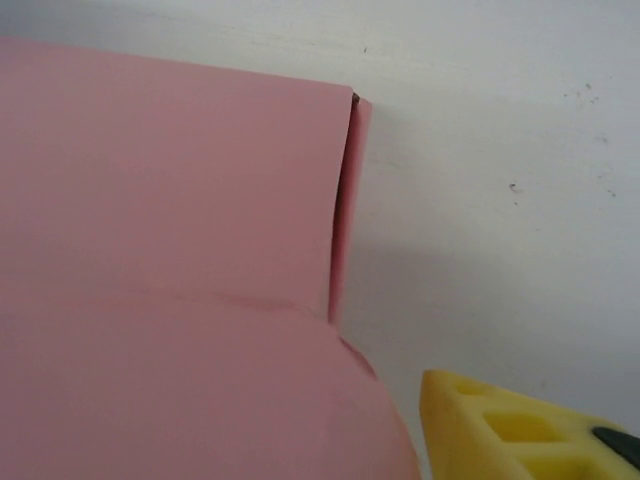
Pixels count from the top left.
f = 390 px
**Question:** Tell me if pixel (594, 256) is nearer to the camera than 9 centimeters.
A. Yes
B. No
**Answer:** B

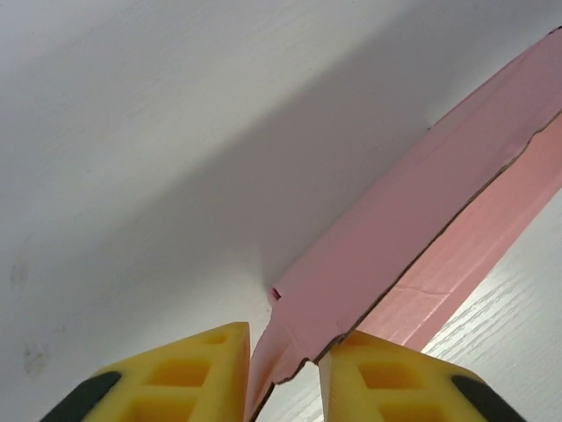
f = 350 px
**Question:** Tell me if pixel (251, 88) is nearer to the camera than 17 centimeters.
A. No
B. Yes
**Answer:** A

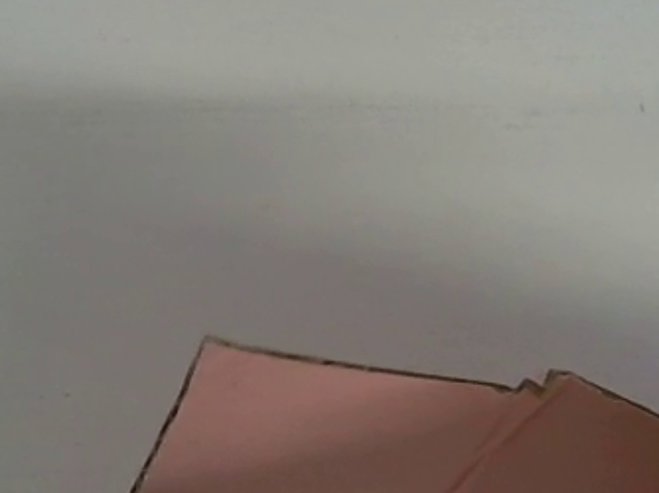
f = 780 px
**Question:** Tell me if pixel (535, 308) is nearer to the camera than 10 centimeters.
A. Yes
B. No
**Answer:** B

